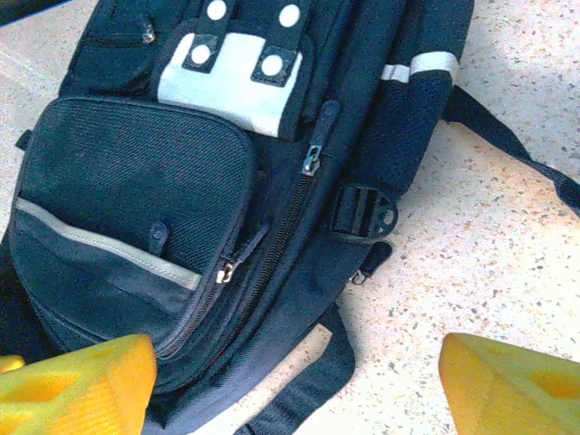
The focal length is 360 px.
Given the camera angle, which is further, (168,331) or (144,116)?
(144,116)

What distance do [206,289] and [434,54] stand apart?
0.179 m

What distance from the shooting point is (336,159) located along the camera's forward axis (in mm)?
204

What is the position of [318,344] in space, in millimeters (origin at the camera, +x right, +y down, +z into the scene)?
(18, 84, 239)

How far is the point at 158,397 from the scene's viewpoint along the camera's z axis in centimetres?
21.2

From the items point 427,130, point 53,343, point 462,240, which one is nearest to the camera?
point 427,130

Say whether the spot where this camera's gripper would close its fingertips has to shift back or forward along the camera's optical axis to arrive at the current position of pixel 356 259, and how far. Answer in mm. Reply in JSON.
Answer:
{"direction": "forward", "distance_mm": 105}

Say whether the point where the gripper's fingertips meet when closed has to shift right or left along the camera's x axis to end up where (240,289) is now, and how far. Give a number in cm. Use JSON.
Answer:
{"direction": "left", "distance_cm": 3.1}

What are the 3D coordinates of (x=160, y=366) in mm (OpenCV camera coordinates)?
(-79, 88, 212)

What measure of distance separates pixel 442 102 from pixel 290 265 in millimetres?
121

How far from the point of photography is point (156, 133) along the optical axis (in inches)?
9.43

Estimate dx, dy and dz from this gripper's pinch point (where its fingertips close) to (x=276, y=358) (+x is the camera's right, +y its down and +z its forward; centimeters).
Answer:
(-0.9, 4.2, 10.5)

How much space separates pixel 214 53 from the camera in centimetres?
23.9

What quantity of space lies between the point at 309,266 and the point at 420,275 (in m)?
0.075

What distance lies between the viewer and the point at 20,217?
0.956 ft

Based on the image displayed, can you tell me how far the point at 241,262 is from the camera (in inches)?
8.05

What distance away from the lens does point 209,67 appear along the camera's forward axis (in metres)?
0.239

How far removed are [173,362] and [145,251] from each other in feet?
0.227

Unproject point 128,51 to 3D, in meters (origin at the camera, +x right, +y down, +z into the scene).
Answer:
(-0.133, -0.139, 0.286)

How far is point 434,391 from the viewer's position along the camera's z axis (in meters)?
0.205

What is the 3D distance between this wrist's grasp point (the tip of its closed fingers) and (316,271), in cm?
10.7

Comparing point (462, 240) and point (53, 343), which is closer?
point (462, 240)

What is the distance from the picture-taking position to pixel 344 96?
0.211 m

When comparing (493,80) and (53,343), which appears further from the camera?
(53,343)

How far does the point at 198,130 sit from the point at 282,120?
2.14 inches

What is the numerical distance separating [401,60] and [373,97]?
0.027m

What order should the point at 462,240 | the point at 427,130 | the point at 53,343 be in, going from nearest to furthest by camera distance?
the point at 427,130 → the point at 462,240 → the point at 53,343
